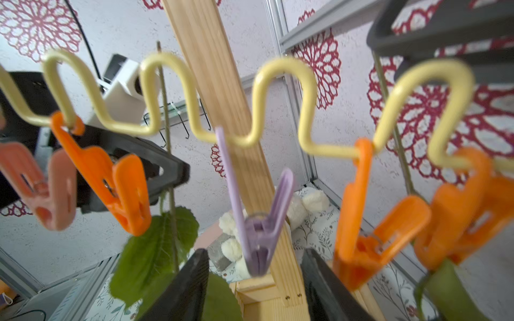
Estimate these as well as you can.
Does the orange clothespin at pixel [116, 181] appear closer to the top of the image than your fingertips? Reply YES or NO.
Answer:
YES
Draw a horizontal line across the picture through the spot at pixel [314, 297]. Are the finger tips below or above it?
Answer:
above
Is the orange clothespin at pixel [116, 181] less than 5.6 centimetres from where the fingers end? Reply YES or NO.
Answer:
NO
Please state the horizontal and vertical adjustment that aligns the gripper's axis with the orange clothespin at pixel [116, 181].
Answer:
left: 7.3 centimetres, up: 3.6 centimetres
